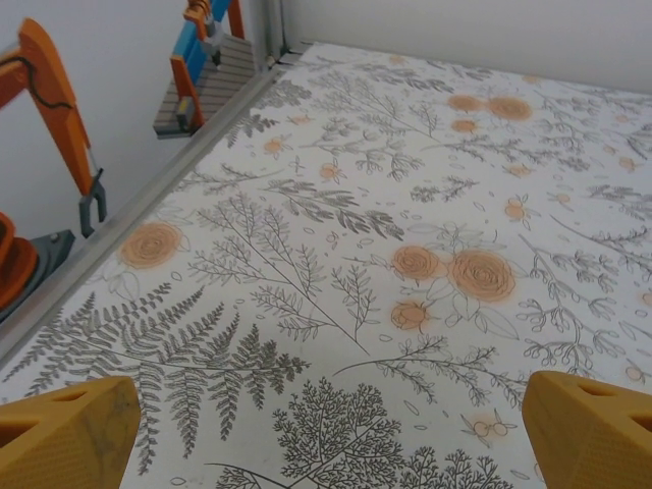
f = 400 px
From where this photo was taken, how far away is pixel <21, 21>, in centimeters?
24.7 cm
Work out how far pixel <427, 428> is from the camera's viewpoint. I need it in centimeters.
19.1 cm
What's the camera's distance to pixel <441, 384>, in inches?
8.1 in
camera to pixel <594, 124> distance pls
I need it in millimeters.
350 mm
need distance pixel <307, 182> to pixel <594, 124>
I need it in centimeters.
26.1 cm
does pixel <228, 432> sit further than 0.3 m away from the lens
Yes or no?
no
